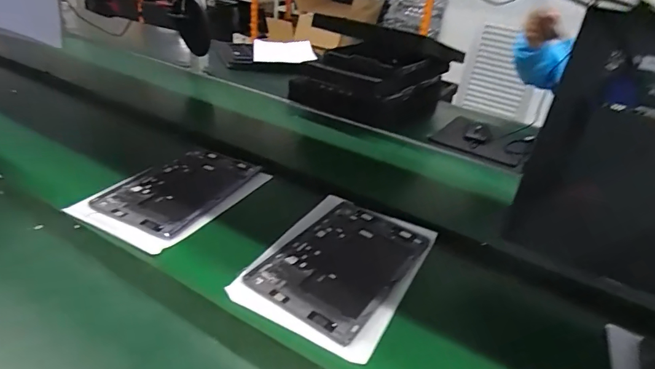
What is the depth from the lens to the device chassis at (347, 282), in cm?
61.5
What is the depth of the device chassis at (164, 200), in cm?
75.0
